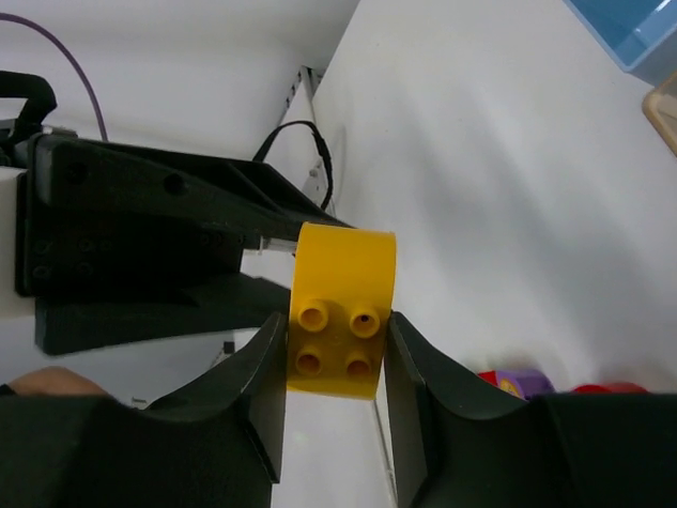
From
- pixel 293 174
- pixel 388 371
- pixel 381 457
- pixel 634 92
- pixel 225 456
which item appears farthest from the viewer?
pixel 293 174

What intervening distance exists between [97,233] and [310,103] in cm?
58.9

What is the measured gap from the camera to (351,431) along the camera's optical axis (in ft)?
1.563

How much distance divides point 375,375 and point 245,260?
2.748 ft

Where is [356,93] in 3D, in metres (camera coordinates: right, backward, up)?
(0.025, -0.567, 0.216)

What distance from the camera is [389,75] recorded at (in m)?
0.494

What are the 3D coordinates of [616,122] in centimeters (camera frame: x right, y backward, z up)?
(16.9, -25.2, 8.0)

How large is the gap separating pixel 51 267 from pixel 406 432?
0.144 metres

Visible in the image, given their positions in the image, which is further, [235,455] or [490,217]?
[490,217]

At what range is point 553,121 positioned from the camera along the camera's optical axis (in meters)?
0.291

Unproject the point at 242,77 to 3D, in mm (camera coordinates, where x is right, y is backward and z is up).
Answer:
(-175, -769, 321)

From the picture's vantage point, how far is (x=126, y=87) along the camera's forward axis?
2.445ft

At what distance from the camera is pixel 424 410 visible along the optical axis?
7.6cm

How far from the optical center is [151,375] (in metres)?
1.469

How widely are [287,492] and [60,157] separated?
0.616 metres

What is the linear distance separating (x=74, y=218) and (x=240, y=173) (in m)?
0.070

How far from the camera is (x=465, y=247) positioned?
354mm

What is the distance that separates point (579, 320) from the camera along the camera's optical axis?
258 millimetres

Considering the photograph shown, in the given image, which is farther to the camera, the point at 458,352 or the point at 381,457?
the point at 381,457

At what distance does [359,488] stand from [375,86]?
468 mm

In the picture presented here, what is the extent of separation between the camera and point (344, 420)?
1.612ft

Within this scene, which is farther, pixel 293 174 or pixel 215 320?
pixel 293 174

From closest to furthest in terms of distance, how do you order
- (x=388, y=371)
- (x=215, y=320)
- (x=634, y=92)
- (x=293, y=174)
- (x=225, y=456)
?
(x=225, y=456), (x=388, y=371), (x=215, y=320), (x=634, y=92), (x=293, y=174)
